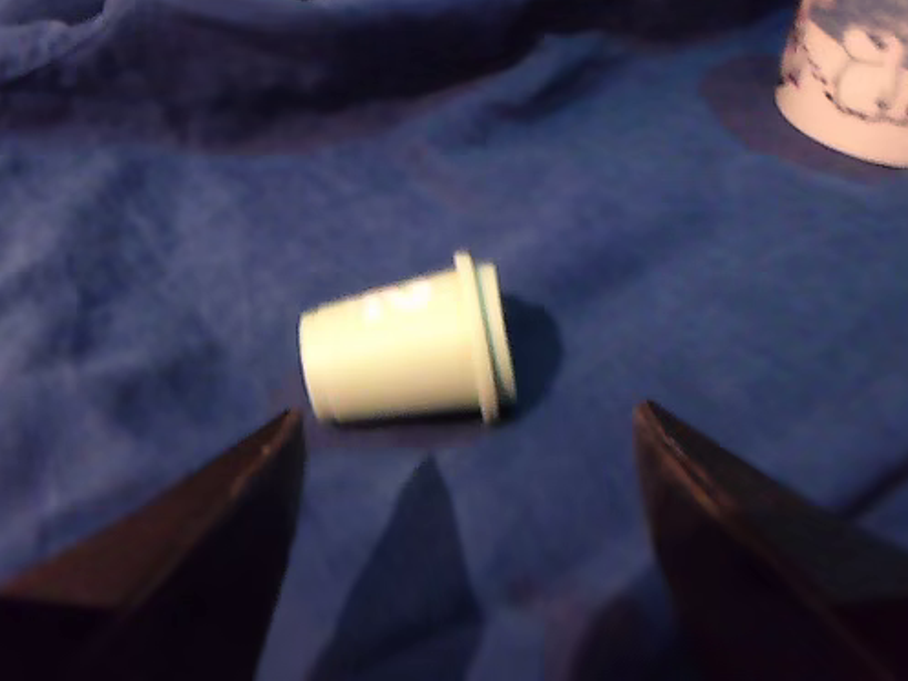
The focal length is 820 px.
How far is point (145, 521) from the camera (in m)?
0.092
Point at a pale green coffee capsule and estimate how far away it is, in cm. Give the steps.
Location: (408, 342)
Endpoints: (301, 369), (506, 332)
Size in the image = √((506 − 301)² + (369 − 332)²) = 208 px
Physical size ≈ 4.3 cm
Distance = focal length × physical size ÷ size in the image = 820 × 4.3 ÷ 208 = 17.0 cm
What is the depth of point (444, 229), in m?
0.230
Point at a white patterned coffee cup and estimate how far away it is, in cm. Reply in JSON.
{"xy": [905, 8], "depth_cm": 24.3}
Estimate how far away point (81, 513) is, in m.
0.152
